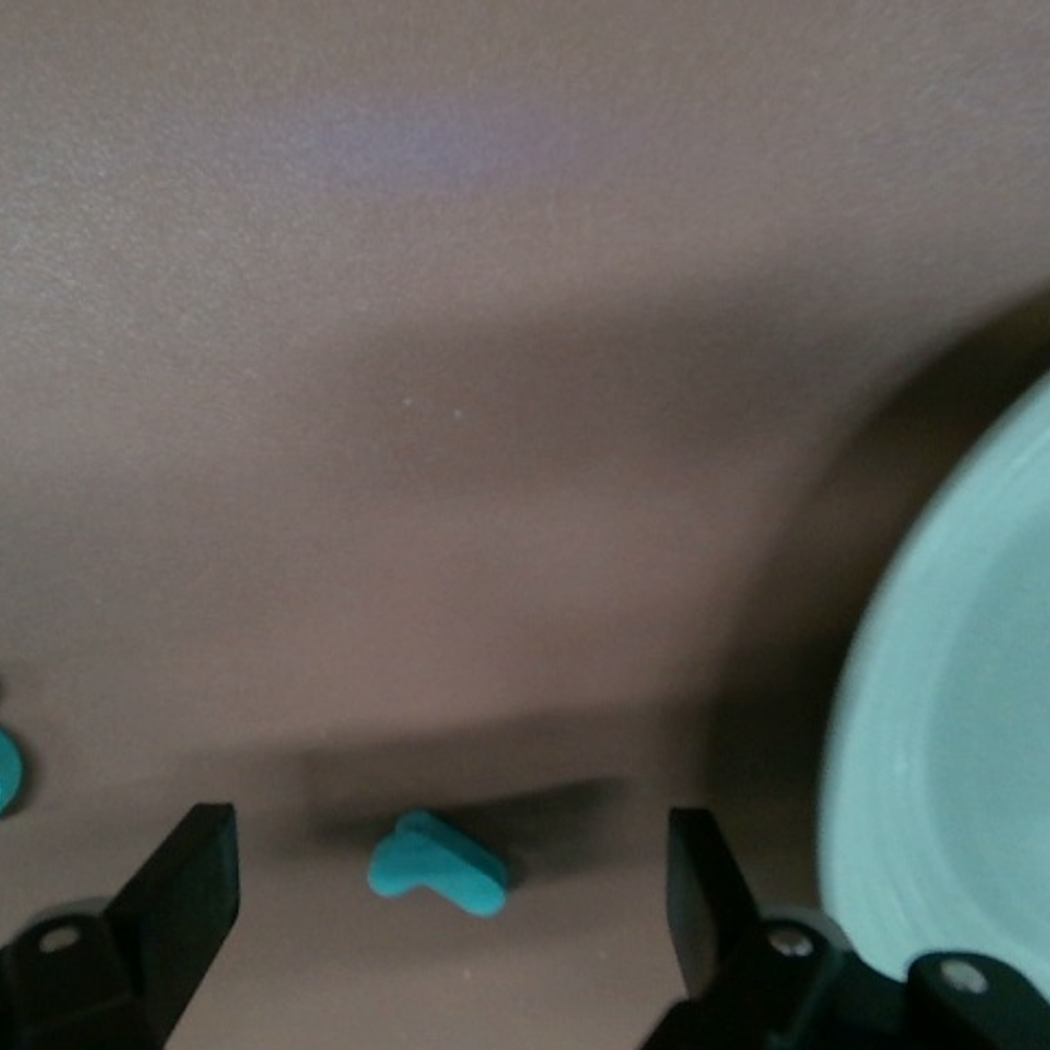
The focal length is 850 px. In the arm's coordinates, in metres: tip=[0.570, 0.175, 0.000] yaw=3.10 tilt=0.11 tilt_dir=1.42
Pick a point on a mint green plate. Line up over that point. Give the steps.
Mint green plate: at (1018, 792)
Going straight down, the gripper lands at: (460, 829)
Gap right in the image ≈ 0.108 m
Gap up in the image ≈ 0.006 m
Image right, in the arm's axes = (cos(yaw), sin(yaw)) = (cos(3.10), sin(3.10)) = (-0.999, 0.042)
Image up, in the arm's axes = (-sin(yaw), cos(yaw)) = (-0.042, -0.999)
Move = gap right × image right + gap up × image up = 0.108 × (-0.999, 0.042) + 0.006 × (-0.042, -0.999) = (-0.108, -0.001) m
Goal = tip + move = (0.570, 0.175) + (-0.108, -0.001) = (0.462, 0.174) m
Length of the move = √((-0.108)² + (-0.001)²) = 0.108 m
Lined up before the move (within 0.02 m)? 0.108 ≥ 0.02, so no
